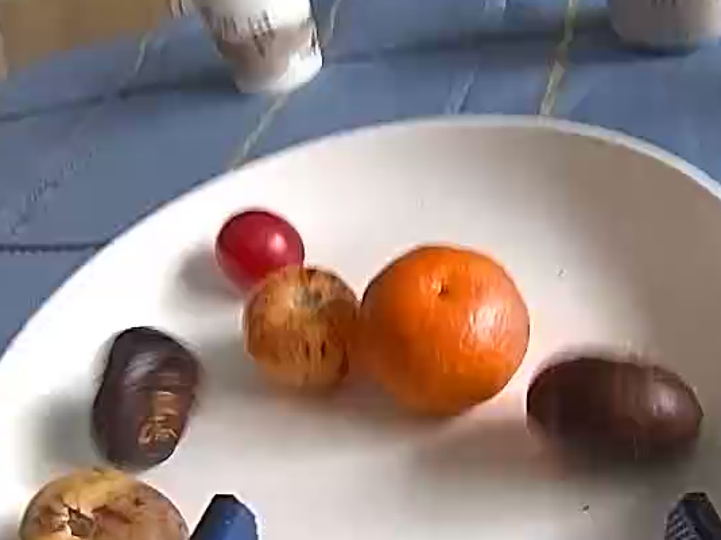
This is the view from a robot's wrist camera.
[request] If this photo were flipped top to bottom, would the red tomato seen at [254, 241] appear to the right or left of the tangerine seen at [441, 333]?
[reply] left
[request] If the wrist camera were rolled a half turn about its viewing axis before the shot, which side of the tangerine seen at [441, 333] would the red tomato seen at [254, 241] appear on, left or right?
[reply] right
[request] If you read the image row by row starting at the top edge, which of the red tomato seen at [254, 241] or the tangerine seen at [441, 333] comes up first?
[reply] the red tomato
